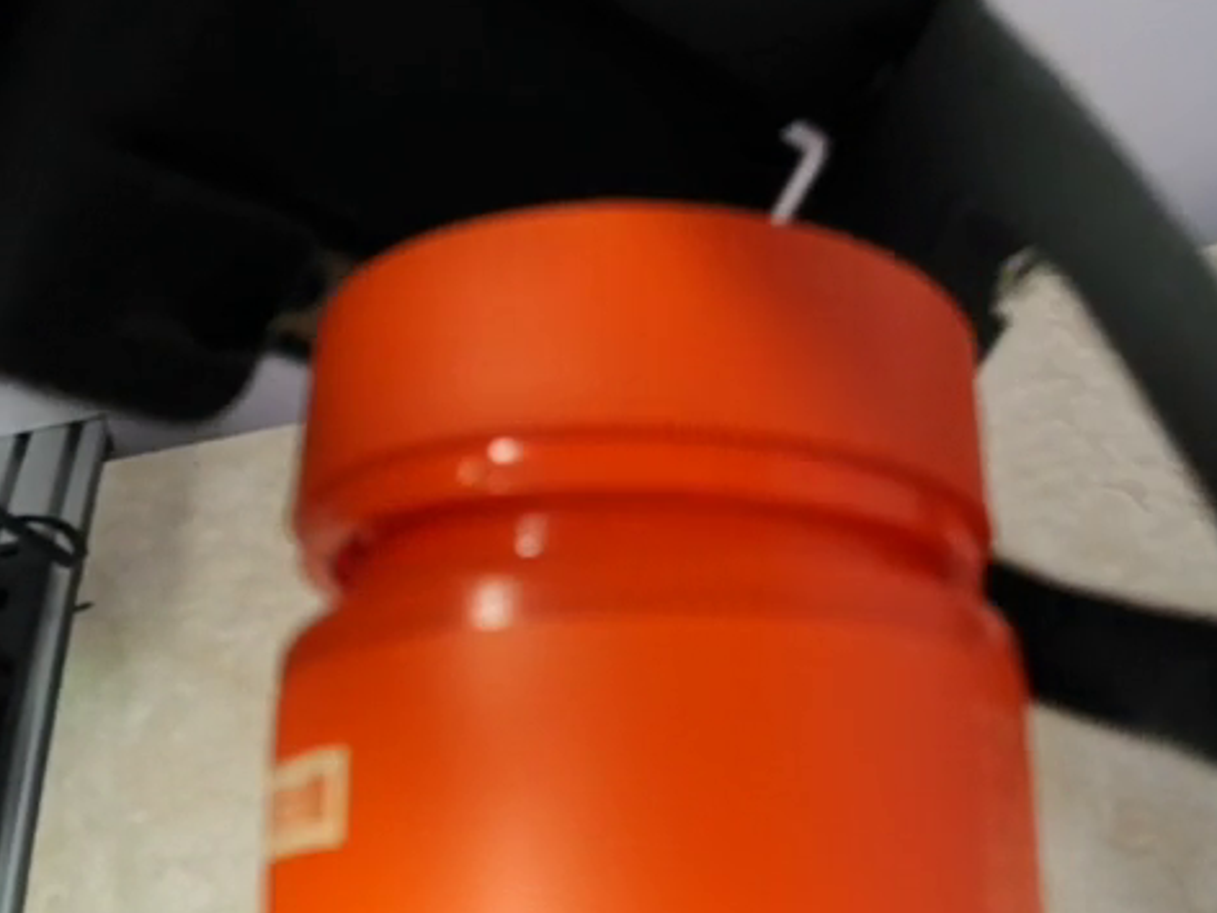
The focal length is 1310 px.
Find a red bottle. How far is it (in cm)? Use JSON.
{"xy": [656, 700], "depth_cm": 6.4}
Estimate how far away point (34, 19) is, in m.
0.077
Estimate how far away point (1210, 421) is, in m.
0.097
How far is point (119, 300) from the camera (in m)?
0.094
